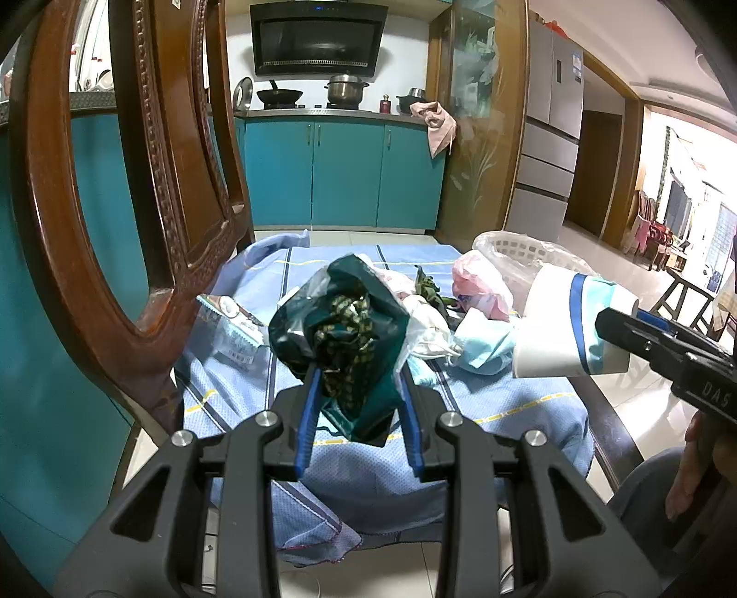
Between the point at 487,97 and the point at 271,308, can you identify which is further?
the point at 487,97

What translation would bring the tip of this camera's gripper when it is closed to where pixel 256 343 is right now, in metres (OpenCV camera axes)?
(-0.086, 0.004, 0.101)

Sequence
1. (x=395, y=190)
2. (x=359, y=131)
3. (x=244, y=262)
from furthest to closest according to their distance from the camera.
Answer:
(x=395, y=190), (x=359, y=131), (x=244, y=262)

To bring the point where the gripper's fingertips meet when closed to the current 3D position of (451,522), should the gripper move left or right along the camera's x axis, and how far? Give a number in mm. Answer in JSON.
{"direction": "right", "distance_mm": 20}

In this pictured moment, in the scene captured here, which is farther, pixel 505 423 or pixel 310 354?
pixel 505 423

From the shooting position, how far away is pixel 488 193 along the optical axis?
121.4 cm

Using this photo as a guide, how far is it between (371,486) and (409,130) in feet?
5.812

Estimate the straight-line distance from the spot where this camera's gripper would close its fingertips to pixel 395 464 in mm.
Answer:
115

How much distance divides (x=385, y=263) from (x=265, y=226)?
146.7 cm

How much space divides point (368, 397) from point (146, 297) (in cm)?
21.1

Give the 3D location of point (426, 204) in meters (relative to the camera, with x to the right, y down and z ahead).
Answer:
(0.458, -0.616, 1.775)

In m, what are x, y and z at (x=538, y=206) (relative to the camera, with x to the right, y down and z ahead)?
(1.308, -0.656, 1.668)

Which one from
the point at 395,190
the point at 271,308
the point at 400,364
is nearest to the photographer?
the point at 400,364

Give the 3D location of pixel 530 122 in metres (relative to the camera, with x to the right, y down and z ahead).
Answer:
(1.134, -1.144, 1.331)

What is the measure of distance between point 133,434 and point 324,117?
171.5 cm

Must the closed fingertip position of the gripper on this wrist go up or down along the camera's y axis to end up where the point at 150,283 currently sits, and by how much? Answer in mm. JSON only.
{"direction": "up", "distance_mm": 47}

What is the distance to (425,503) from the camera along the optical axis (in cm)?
19.5

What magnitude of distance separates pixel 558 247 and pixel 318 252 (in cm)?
52.3

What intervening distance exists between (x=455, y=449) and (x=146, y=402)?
0.607 ft

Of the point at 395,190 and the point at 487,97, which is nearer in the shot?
the point at 487,97

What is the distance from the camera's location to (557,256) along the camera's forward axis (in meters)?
0.512

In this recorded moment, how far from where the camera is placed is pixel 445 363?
28.3cm

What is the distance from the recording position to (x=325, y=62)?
1490 millimetres

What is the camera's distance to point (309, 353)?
0.111 metres

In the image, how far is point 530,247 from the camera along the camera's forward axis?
0.547m

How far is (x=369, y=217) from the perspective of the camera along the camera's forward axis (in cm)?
178.6

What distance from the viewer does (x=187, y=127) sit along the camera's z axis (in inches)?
9.18
